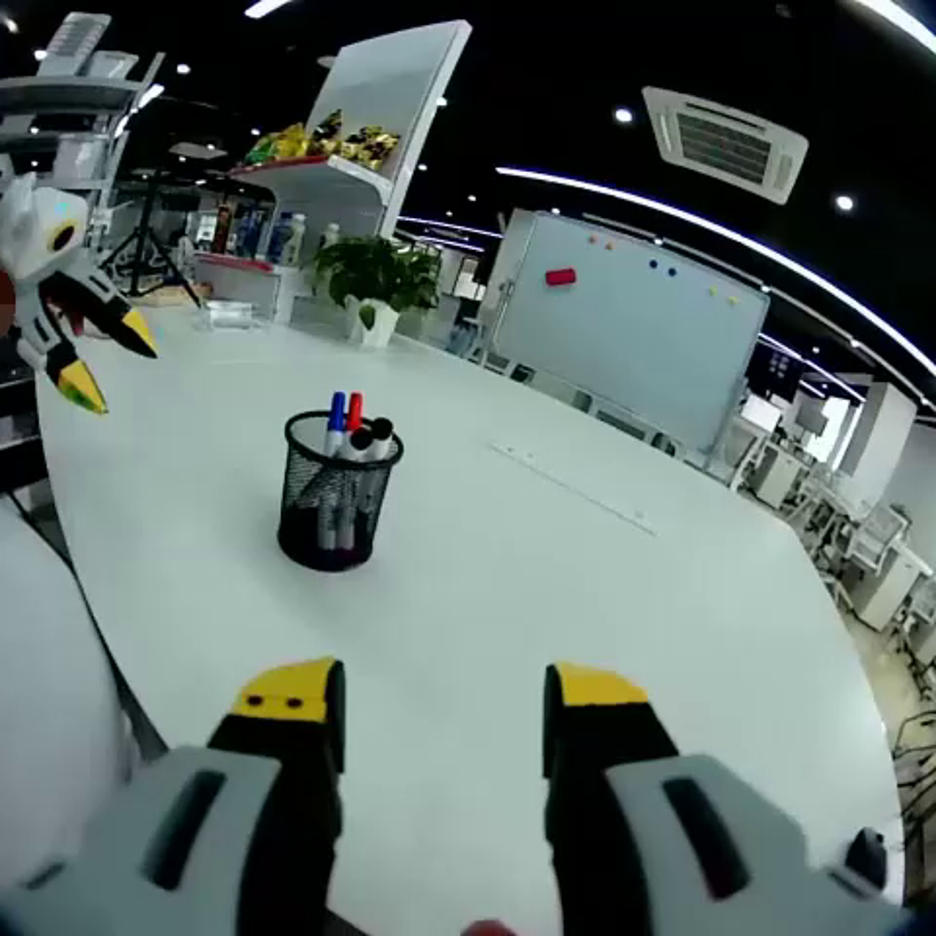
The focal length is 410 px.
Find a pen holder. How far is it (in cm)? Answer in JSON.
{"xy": [332, 496], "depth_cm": 26.8}
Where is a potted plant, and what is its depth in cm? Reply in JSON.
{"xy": [379, 277], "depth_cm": 93.8}
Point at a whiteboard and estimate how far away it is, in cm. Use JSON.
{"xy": [652, 330], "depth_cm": 119.8}
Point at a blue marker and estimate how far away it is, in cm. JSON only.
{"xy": [336, 428], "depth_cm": 30.8}
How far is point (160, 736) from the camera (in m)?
0.14
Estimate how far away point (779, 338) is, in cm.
394.1
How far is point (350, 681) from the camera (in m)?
0.22
